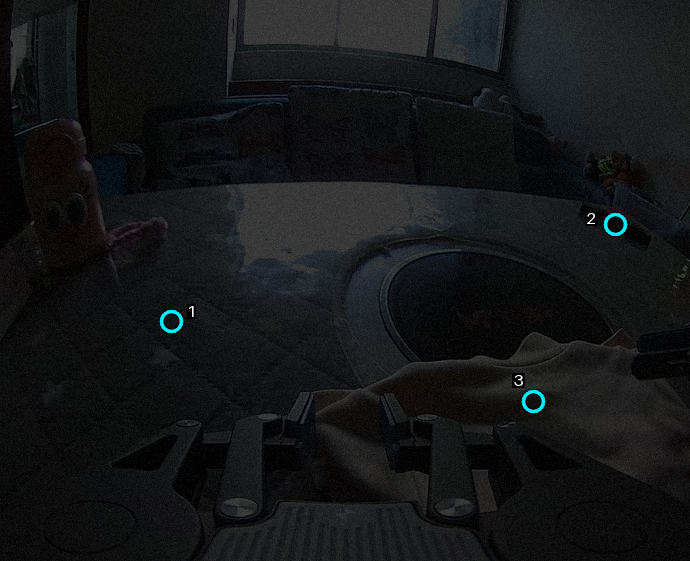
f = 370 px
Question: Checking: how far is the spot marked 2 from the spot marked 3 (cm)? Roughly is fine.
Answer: 60 cm.

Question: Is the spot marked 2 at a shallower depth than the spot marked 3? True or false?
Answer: False.

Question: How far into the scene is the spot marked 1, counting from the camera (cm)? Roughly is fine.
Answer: 25 cm.

